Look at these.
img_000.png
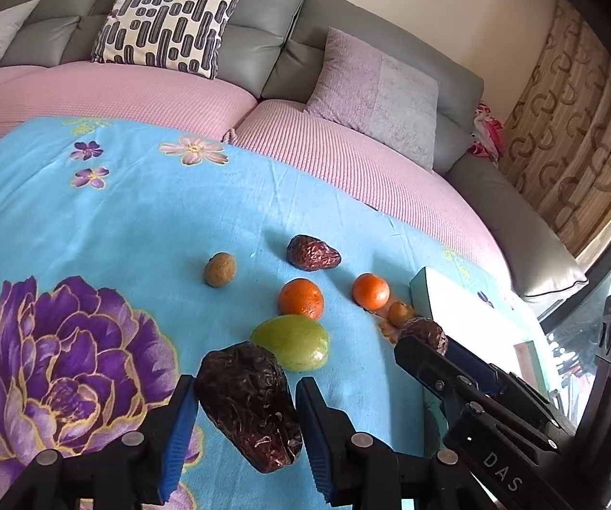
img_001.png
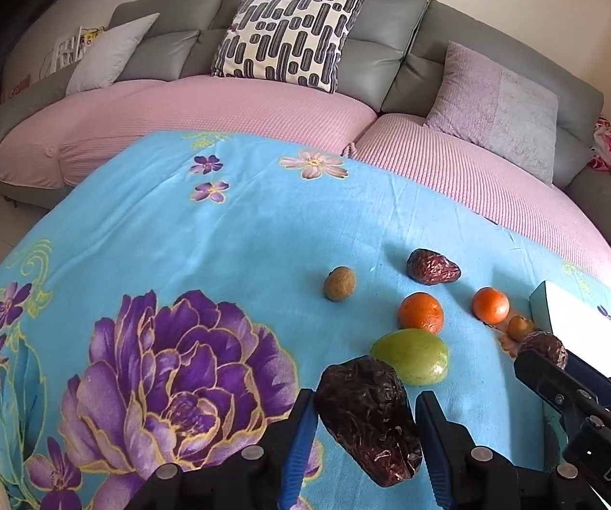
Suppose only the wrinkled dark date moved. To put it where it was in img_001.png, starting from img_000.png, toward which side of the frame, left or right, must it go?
right
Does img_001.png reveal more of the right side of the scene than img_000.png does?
no
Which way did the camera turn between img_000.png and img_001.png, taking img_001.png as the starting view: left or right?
right
